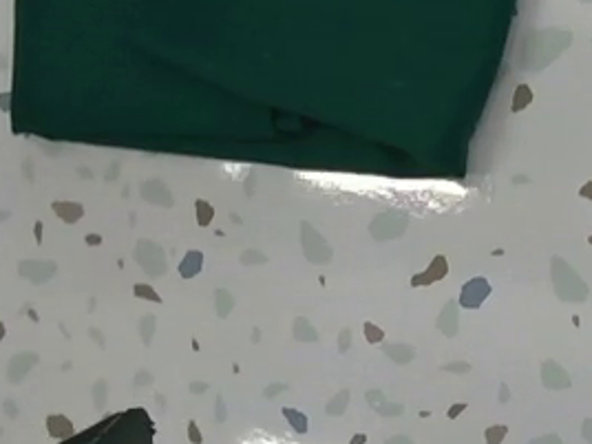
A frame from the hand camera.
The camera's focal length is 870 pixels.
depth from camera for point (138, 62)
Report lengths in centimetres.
Maybe 46.0 centimetres.
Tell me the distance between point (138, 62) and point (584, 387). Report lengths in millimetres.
Straight line: 271 millimetres.
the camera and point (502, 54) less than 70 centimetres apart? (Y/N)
Y.
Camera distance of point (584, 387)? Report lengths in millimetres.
Maybe 350 millimetres.
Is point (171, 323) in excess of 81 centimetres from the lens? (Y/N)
N.
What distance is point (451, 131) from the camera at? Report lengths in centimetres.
38.3 centimetres, roughly.
